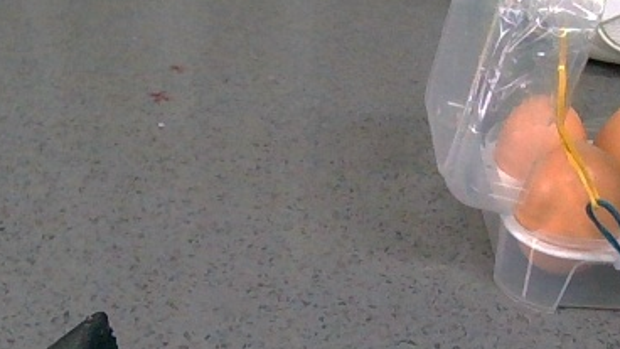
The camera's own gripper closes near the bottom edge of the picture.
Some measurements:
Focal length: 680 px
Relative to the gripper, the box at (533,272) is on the right.
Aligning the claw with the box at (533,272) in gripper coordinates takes 0.071 m right and 0.088 m down.
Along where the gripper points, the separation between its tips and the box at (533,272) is 0.136 m.
